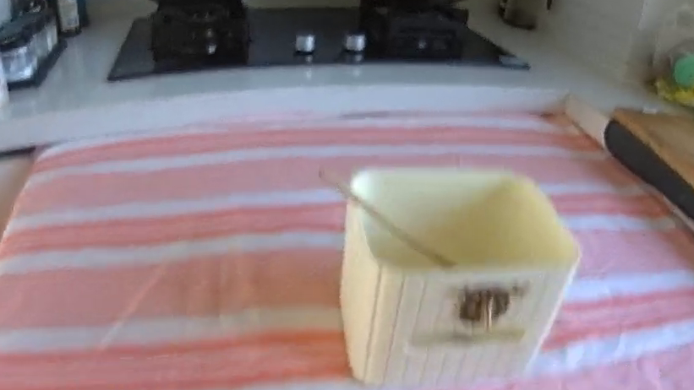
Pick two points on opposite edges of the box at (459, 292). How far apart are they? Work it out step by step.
Real span ~ 17.8 cm
Edges: (458, 383), (461, 168)
Span in pixels = sqrt((461 - 458)**2 + (383 - 168)**2) = 215 px
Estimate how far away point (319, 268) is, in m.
0.509
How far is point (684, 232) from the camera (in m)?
0.596
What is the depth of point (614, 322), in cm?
46.3
